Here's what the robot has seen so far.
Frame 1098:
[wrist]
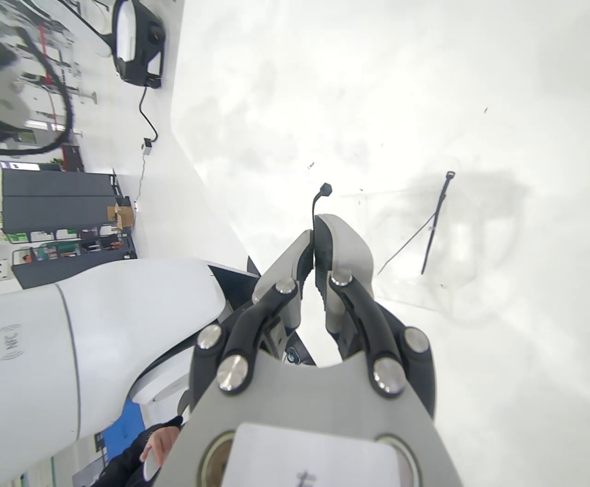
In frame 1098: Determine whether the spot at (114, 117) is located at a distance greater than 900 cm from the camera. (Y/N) N
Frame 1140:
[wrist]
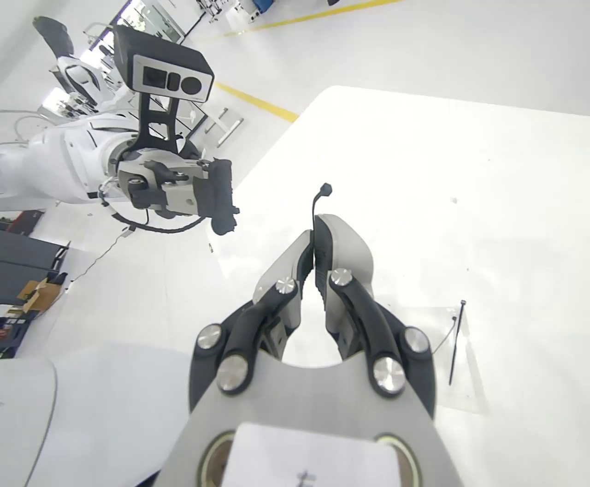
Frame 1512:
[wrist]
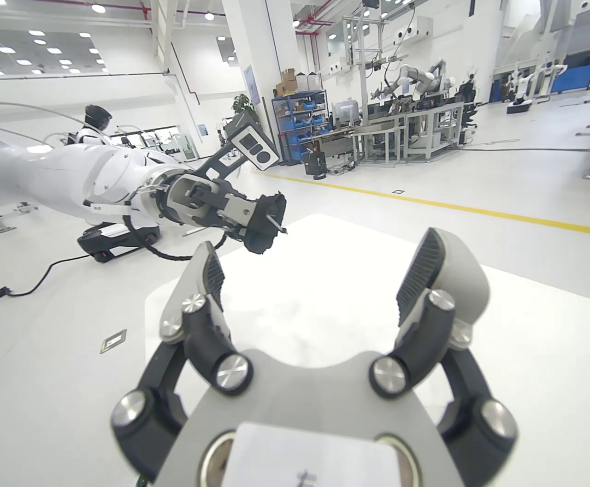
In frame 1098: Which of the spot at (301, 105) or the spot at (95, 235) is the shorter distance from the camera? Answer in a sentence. Comparing the spot at (301, 105) with the spot at (95, 235), the nearer to the camera is the spot at (301, 105).
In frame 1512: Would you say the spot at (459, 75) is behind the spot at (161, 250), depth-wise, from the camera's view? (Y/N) Y
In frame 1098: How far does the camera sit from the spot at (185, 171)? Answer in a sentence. Relative to the camera, the spot at (185, 171) sits at a depth of 227.9 cm.
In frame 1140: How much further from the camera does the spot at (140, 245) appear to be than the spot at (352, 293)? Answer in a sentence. The range offset of the spot at (140, 245) beyond the spot at (352, 293) is 251.4 cm.
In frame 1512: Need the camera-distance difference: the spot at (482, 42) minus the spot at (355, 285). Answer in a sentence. The range offset of the spot at (482, 42) beyond the spot at (355, 285) is 440.1 cm.
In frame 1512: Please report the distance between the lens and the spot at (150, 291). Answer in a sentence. From where the picture was taken, the spot at (150, 291) is about 174.5 cm away.
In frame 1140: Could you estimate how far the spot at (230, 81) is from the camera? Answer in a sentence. From the lens, the spot at (230, 81) is about 338.5 cm away.
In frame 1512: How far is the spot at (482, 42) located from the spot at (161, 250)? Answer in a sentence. From the spot at (482, 42) to the spot at (161, 250) it is 779.6 cm.
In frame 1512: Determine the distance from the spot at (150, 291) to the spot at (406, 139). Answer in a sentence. The straight-line distance between the spot at (150, 291) and the spot at (406, 139) is 412.4 cm.
